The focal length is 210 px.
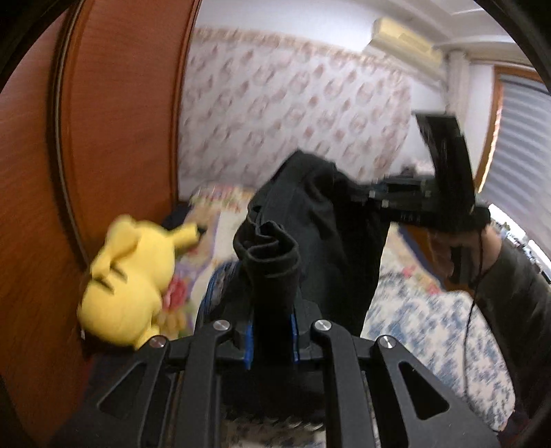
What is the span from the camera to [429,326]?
1.057 feet

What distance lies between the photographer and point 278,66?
1.474 m

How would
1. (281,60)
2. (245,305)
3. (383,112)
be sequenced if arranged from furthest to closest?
(383,112) → (281,60) → (245,305)

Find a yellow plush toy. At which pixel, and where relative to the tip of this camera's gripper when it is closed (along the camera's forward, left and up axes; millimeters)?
(133,278), offset (305, 349, -89)

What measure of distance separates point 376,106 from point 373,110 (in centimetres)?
6.0

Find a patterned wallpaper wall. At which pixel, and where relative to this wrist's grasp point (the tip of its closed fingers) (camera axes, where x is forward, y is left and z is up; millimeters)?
(292, 110), offset (1577, -173, 1116)

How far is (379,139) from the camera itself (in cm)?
180.4

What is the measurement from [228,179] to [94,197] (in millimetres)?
1659

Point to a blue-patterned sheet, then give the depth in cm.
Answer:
[429,326], 32.2 cm

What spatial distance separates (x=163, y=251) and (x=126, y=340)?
279 mm

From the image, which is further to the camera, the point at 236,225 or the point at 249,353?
the point at 236,225

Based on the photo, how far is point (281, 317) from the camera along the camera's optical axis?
93mm

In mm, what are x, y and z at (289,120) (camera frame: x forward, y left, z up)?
(1760, -152, 995)

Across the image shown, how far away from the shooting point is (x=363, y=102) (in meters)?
1.631

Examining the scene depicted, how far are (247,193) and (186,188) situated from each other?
106.3 cm

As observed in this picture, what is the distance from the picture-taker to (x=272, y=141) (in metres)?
1.856

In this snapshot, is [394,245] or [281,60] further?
[281,60]

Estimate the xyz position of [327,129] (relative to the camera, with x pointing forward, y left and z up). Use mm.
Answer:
(1803, -516, 947)

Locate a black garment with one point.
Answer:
(310, 221)

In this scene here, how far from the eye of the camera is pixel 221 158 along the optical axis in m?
1.920

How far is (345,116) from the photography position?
5.664ft
